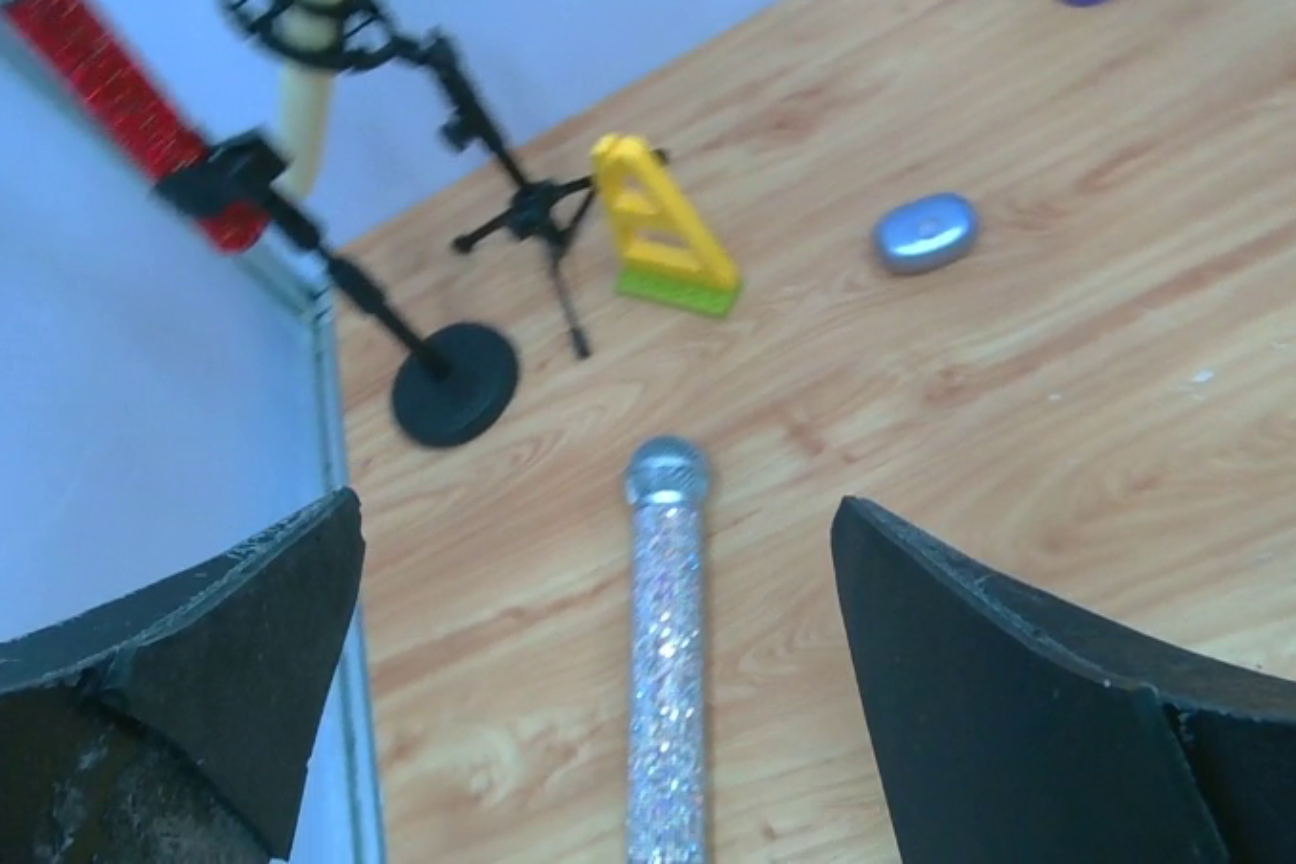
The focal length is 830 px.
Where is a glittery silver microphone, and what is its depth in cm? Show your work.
Position in the image: (668, 654)
Edge pixels: (631, 649), (704, 649)
Size in pixels = 704 - 631 = 73 px
Actual size ≈ 3.8 cm
Depth = focal length * actual size / size in pixels = 830 * 3.8 / 73 = 43.2 cm
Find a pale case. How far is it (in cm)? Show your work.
Position in the image: (924, 234)
Edge pixels: (876, 251), (976, 217)
Size in pixels = sqrt((976 - 876)^2 + (251 - 217)^2) = 106 px
Actual size ≈ 6.3 cm
Depth = focal length * actual size / size in pixels = 830 * 6.3 / 106 = 49.3 cm
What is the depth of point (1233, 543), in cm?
38.7
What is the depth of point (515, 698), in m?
0.494
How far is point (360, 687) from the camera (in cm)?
54.9
